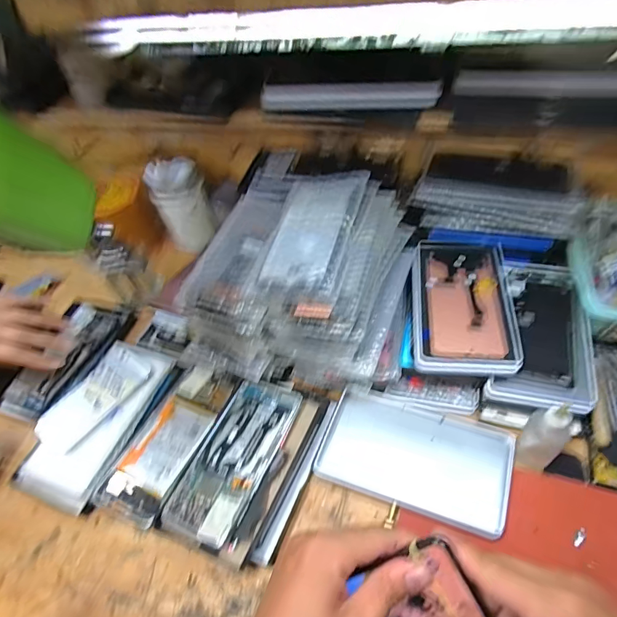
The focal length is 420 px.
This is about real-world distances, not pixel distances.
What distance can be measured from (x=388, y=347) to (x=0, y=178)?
0.353 m

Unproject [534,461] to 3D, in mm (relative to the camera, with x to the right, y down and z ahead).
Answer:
(225, 152, 397)

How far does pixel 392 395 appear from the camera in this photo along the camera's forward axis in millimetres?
461

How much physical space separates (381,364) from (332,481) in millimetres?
130

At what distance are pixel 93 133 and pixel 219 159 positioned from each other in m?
0.177

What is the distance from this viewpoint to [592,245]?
48.1 cm

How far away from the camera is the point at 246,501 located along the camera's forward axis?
38.6 cm

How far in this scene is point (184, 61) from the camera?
1.716 ft

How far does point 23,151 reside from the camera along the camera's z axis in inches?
9.98

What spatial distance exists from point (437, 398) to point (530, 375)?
0.099 meters

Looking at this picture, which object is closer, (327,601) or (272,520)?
(327,601)

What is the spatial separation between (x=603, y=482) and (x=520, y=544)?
10.5 centimetres

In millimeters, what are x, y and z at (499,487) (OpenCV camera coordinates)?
(180, 169, 378)

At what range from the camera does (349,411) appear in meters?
0.455

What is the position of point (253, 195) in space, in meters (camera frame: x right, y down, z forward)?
(-0.066, -0.136, 0.527)

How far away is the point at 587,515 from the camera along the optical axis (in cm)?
35.6

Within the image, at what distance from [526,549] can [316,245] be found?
0.333 metres

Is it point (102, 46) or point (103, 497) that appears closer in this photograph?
point (102, 46)

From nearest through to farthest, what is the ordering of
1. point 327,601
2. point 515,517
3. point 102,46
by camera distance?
point 102,46
point 327,601
point 515,517

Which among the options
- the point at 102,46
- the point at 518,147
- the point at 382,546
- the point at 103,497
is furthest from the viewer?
the point at 518,147

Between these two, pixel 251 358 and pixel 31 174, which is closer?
pixel 31 174

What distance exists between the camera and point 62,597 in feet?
1.257

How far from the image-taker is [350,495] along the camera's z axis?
0.409 metres
